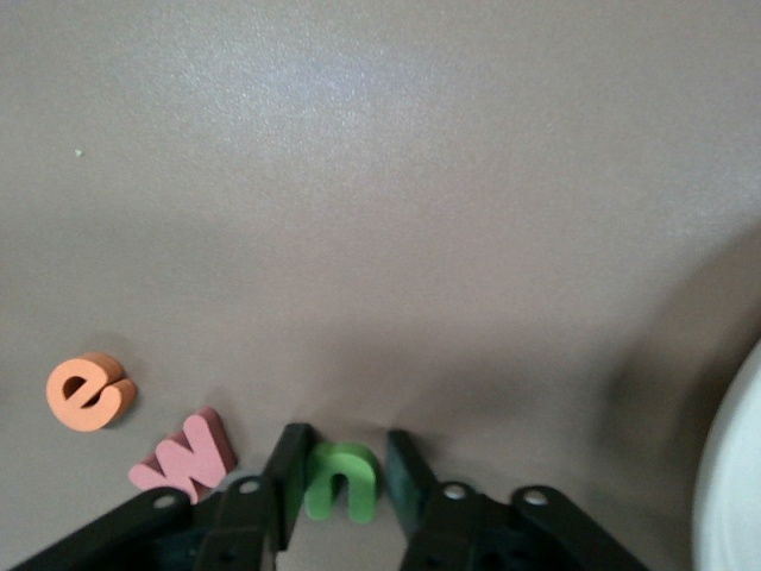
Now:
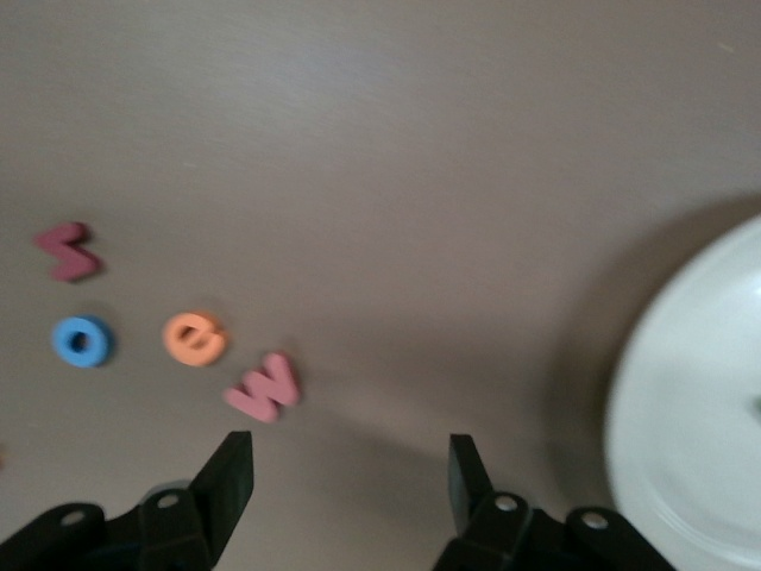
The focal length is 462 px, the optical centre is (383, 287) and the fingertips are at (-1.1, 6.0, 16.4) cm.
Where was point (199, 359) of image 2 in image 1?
[91, 423]
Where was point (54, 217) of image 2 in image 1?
out of view
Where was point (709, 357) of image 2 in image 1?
out of view
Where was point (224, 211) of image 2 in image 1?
[126, 214]
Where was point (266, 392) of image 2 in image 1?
[184, 469]
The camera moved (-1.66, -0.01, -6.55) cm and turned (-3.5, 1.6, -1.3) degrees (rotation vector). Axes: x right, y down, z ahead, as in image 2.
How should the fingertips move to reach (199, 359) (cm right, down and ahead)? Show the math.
In image 1: (91, 423)
Lens distortion: small
With the camera's turn undone = (91, 423) rotated by (3.5, -1.6, 1.3) degrees = (75, 388)
Parallax in x = 75 - 199 = -124 px
Pixels from centre = 75 - 383 = -308 px
Depth = (focal length * move right - pixels from centre * move ahead) / parallax = (462 * (-1.66) - (-308) * (-6.55)) / (-124) = (-766.92 - 2017.4) / (-124) = -2784.32 / (-124) = 22.5 cm
Right of the camera = (x - centre x) * depth / focal length = (199 - 383) * 22.5 / 462 = -9.0 cm
Down from the camera = (y - centre y) * depth / focal length = (359 - 287) * 22.5 / 462 = 3.5 cm
Offset = (right, down, depth) - fingertips = (-9.0, 3.5, 22.5) - (-1.1, 6.0, 16.4) = (-7.9, -2.5, 6.1) cm
Between the fingers? no
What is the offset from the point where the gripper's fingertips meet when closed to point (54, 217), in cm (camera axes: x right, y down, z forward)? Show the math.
In image 1: out of view, so can't triangulate
Depth ≈ 22.0 cm
Right of the camera ≈ -15.9 cm
Down from the camera ≈ -3.4 cm
Offset = (right, down, depth) - fingertips = (-15.9, -3.4, 22.0) - (-1.1, 6.0, 16.4) = (-14.8, -9.4, 5.6) cm
Between the fingers? no
